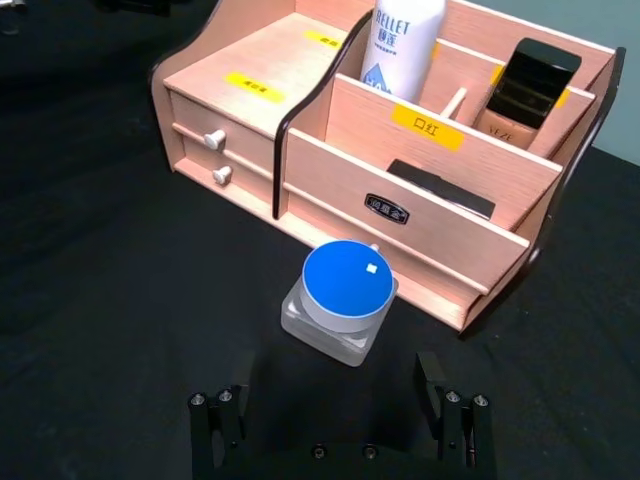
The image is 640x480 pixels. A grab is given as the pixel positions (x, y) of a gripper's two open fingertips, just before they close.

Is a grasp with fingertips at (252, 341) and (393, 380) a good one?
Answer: No

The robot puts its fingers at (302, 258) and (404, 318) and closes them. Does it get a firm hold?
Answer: Yes

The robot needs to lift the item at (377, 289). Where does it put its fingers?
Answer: [[277, 283], [399, 320]]

